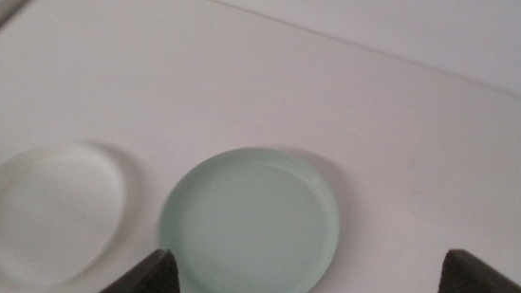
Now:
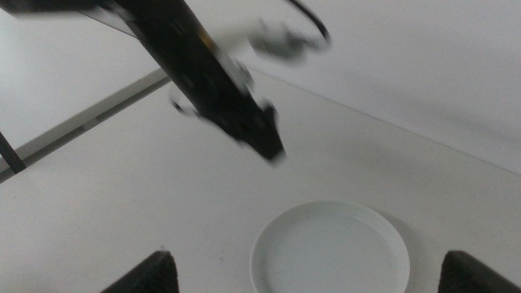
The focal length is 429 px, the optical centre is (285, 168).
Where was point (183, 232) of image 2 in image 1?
[74, 214]
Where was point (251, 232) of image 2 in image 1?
[155, 201]
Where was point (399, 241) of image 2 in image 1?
[327, 186]
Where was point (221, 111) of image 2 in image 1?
moved
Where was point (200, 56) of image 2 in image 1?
moved
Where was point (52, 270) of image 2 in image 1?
out of view
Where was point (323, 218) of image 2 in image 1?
[239, 170]
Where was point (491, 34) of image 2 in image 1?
out of view
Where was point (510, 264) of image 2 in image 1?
[452, 191]
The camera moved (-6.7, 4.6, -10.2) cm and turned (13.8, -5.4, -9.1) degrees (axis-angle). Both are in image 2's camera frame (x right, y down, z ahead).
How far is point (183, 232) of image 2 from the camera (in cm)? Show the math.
Same point in image 1: (74, 214)
Lens distortion: small
Without the rotation = (74, 214) rotated by (-13.8, 5.4, 9.1) degrees = (101, 287)
Parallax in x = 101 - 183 = -82 px
Pixels from centre = 101 - 285 = -184 px
Depth = (focal length * move right - pixels from centre * move ahead) / parallax = (429 * (-6.7) - (-184) * (-10.2)) / (-82) = (-2874.3 - 1876.8) / (-82) = -4751.1 / (-82) = 57.9 cm
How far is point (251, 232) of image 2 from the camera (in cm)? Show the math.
Same point in image 1: (155, 201)
Lens distortion: small
Without the rotation = (155, 201) rotated by (-13.8, 5.4, 9.1) degrees = (182, 288)
Parallax in x = 182 - 251 = -69 px
Pixels from centre = 182 - 285 = -103 px
Depth = (focal length * move right - pixels from centre * move ahead) / parallax = (429 * (-6.7) - (-103) * (-10.2)) / (-69) = (-2874.3 - 1050.6) / (-69) = -3924.9 / (-69) = 56.9 cm
